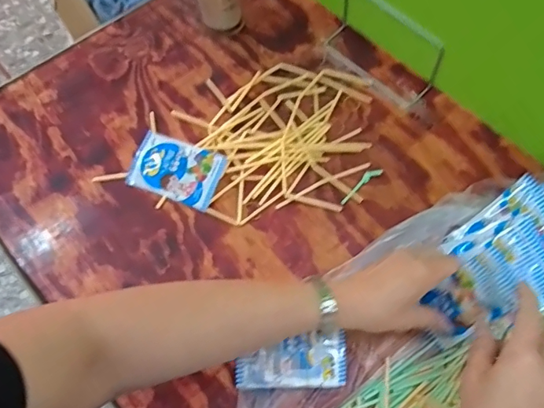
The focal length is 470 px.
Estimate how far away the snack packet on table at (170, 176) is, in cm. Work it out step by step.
Endpoints: (134, 155), (217, 185)
Actual size ≈ 10.3 cm
Size in pixels = √((217 − 134)² + (185 − 155)²) = 88 px
Depth = focal length × actual size ÷ size in pixels = 470 × 10.3 ÷ 88 = 55.0 cm
